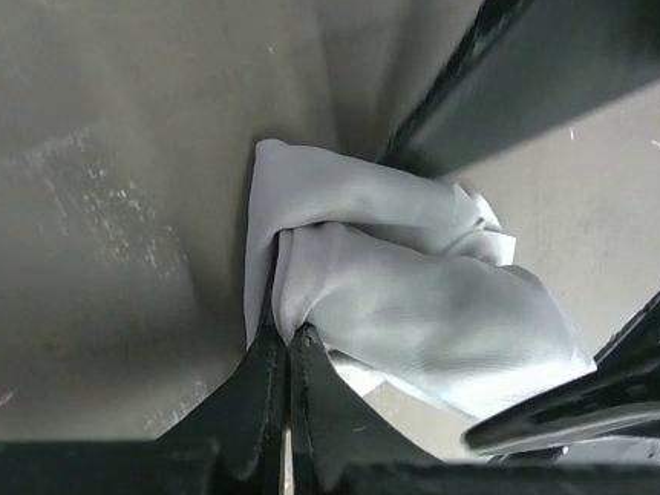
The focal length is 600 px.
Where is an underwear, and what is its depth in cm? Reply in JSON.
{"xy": [423, 299], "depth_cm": 13.8}
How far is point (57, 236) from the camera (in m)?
0.11
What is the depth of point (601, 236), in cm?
25.8
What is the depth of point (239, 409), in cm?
9.1
